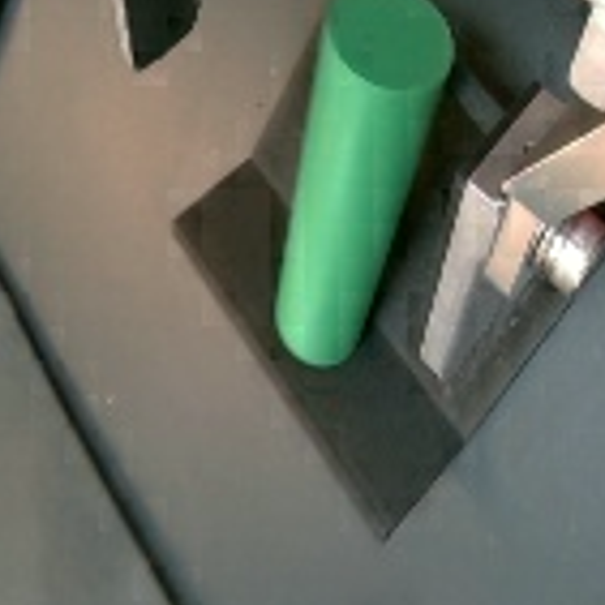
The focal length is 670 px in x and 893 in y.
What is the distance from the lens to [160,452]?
323 mm

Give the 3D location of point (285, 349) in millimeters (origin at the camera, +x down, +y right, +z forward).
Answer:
(13, -7, 245)

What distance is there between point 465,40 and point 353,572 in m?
0.160

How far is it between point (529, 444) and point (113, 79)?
224 mm

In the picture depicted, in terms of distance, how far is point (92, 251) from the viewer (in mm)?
337

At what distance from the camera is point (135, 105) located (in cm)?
31.4

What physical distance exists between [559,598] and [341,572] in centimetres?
8.4

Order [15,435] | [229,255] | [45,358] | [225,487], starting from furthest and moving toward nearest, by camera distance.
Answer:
[45,358]
[15,435]
[225,487]
[229,255]

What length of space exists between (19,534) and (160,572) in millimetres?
71

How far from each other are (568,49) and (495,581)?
14.0cm

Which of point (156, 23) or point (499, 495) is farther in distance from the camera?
point (499, 495)

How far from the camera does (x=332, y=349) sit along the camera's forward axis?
0.767 ft

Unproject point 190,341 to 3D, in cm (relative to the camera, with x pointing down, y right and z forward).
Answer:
(1.3, -5.2, 30.8)

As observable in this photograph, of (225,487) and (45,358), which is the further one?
(45,358)

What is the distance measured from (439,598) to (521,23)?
158 mm

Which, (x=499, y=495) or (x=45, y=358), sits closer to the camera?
(x=499, y=495)

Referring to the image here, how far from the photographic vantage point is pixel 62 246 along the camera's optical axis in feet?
1.143

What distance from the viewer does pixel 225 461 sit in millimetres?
303

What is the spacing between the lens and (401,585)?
26.4cm

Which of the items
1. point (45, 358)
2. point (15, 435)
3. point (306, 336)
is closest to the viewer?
point (306, 336)

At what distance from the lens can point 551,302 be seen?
222mm

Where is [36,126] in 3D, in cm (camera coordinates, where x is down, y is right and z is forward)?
(-7.1, -14.4, 35.2)

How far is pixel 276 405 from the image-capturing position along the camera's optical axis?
287 millimetres
